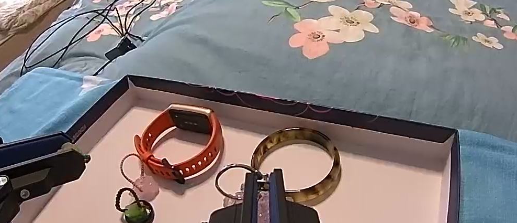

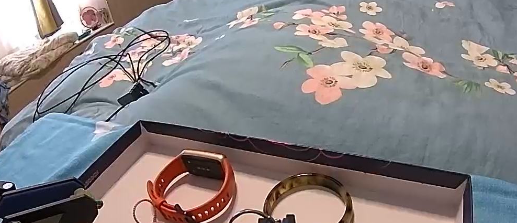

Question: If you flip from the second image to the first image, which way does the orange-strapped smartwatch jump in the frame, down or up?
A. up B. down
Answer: A

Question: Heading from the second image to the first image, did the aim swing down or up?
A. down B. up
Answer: A

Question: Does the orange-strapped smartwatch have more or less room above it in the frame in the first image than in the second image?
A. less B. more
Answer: A

